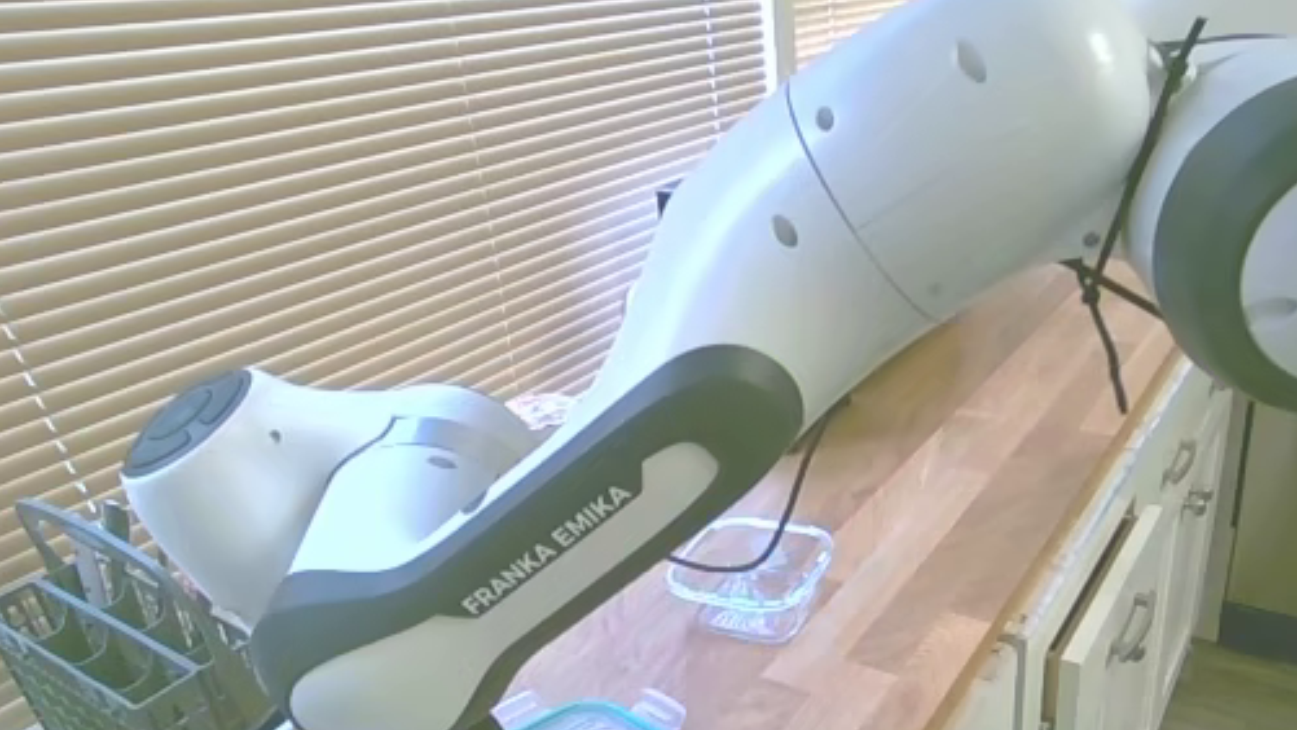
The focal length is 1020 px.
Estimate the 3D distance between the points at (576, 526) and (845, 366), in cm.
11.5
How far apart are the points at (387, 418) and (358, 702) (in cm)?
13.7
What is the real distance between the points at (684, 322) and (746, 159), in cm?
6.3
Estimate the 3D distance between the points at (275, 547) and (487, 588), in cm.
15.3
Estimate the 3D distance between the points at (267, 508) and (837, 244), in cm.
29.2
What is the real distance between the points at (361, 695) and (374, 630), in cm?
2.9
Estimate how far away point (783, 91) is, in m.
0.373
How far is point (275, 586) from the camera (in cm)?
48.0
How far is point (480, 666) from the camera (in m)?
0.405
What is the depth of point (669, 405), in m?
0.353
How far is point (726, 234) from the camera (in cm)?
36.1
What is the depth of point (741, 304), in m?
0.358
